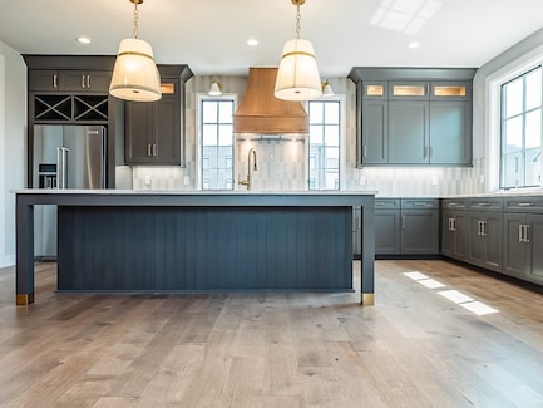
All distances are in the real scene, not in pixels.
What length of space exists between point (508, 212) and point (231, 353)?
3.28m

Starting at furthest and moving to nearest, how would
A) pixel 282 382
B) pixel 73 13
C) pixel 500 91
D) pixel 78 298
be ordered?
pixel 500 91 → pixel 73 13 → pixel 78 298 → pixel 282 382

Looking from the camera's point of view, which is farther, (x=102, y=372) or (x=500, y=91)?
(x=500, y=91)

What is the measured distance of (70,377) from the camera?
1.86m

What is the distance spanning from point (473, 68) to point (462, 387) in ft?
17.8

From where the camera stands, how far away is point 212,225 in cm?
362

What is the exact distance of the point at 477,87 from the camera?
599 centimetres

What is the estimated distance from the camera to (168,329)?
2.58m

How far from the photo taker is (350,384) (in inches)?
69.1

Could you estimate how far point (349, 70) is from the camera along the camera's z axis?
20.3ft

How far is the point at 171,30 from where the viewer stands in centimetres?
481

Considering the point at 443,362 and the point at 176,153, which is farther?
the point at 176,153

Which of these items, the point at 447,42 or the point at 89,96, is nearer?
the point at 447,42

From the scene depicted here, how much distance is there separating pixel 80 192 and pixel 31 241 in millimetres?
590

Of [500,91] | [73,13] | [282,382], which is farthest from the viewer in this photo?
[500,91]

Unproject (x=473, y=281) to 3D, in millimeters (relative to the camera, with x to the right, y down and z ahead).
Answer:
(2035, 785, 4237)

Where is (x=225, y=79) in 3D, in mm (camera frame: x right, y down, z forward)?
(-693, -1860, 6461)

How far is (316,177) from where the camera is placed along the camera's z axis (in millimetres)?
6477

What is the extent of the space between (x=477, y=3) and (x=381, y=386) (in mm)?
3757

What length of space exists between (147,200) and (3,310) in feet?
4.15

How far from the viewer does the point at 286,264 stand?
365cm

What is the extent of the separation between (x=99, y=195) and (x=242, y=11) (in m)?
2.32

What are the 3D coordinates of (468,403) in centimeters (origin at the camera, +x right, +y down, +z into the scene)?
(74, 75, 157)
